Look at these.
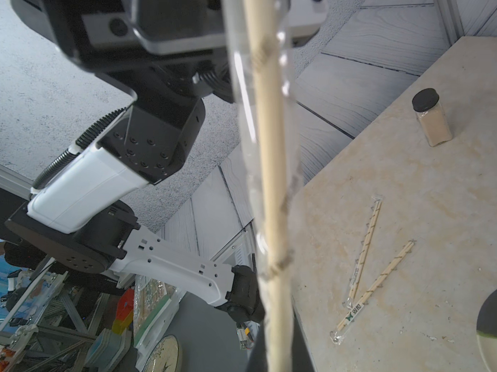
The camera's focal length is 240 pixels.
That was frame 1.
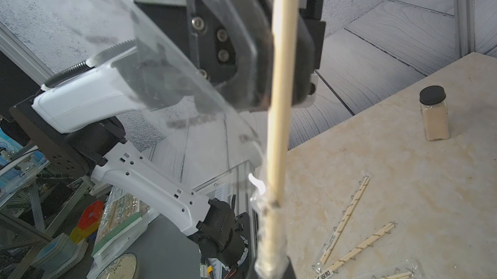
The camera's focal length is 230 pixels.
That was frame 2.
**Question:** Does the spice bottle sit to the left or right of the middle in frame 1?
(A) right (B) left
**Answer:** (A) right

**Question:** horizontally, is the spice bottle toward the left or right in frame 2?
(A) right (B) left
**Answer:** (A) right

